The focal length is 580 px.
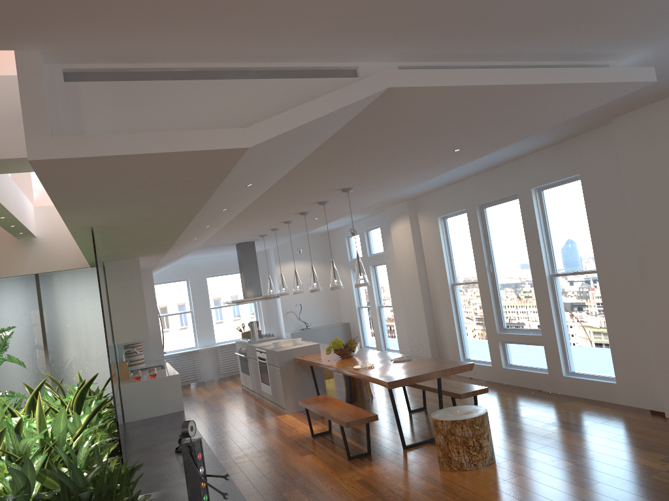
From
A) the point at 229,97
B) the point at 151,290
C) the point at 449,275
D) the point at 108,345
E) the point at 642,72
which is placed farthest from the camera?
the point at 151,290

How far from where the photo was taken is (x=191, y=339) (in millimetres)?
12094

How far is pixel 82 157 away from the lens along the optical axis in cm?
231

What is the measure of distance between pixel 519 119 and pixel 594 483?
2535 millimetres

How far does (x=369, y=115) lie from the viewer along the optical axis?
10.8 ft

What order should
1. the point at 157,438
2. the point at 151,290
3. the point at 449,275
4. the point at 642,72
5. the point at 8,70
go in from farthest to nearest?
the point at 151,290, the point at 449,275, the point at 8,70, the point at 157,438, the point at 642,72

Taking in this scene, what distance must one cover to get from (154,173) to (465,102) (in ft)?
5.78

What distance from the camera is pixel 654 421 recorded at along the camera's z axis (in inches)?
199

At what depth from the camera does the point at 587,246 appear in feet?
19.8

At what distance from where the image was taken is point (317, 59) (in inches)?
111

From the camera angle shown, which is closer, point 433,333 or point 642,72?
point 642,72

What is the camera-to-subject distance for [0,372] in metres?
6.90

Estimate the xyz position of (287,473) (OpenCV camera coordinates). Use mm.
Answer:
(-415, 1989, 5149)

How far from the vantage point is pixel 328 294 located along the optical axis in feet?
41.2

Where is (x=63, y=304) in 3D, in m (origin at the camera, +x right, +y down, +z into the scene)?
(-3.38, 0.68, 7.21)

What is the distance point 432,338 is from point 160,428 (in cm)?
442

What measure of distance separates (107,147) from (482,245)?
5.93 metres

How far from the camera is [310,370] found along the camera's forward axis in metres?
7.77

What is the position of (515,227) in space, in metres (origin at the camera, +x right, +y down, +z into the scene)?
(2.19, -0.27, 7.01)

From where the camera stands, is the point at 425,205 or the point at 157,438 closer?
the point at 157,438

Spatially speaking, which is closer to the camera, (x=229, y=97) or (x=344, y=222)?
(x=229, y=97)

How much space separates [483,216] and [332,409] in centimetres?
336

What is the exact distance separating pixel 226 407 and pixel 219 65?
22.8 feet
